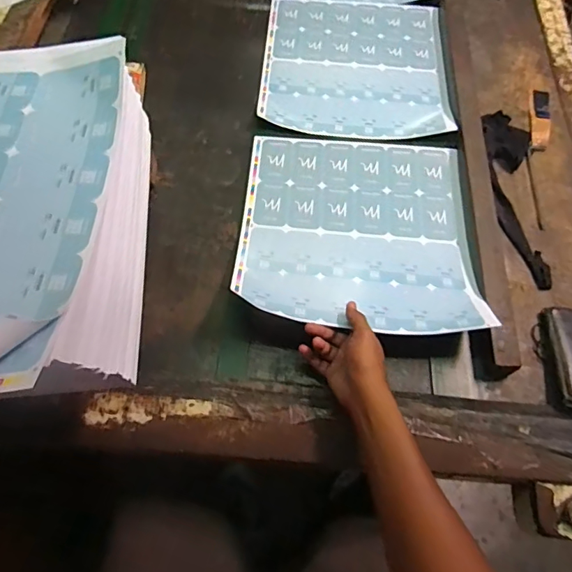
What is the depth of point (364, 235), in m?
0.712
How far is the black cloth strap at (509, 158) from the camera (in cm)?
80.7
